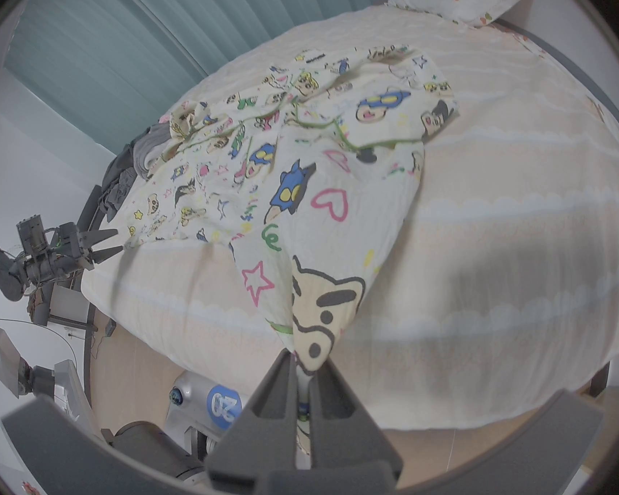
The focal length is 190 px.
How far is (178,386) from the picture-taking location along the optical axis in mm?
319

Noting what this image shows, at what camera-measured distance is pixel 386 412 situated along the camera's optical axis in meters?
0.090

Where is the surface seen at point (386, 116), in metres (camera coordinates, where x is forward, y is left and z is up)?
(0.142, -0.071, 0.118)

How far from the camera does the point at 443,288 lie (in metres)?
0.103

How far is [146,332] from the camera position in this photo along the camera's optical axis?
20.2cm

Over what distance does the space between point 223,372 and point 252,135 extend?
0.916 feet

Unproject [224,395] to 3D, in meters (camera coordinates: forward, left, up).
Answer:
(0.288, 0.165, -0.295)

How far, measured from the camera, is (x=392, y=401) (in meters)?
0.091

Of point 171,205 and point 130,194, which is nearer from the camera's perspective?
point 171,205

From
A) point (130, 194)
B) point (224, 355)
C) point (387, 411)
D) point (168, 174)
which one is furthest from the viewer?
point (130, 194)

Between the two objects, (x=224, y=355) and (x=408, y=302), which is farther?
(x=224, y=355)

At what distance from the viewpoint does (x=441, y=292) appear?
0.103 meters

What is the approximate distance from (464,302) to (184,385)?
0.529m

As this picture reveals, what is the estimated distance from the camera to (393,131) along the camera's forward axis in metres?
0.138

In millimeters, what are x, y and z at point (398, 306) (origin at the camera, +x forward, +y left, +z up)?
(110, -56, -37)

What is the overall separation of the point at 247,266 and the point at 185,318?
0.445 feet

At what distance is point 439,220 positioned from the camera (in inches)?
4.60

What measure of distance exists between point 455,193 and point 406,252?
0.204ft

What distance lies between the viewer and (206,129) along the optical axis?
31.8cm

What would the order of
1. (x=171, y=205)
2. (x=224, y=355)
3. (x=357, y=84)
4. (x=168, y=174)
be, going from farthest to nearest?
(x=168, y=174) → (x=171, y=205) → (x=357, y=84) → (x=224, y=355)

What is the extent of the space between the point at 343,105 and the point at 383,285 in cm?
19.7

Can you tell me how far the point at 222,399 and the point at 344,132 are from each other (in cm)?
47.0

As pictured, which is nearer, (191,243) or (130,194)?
(191,243)
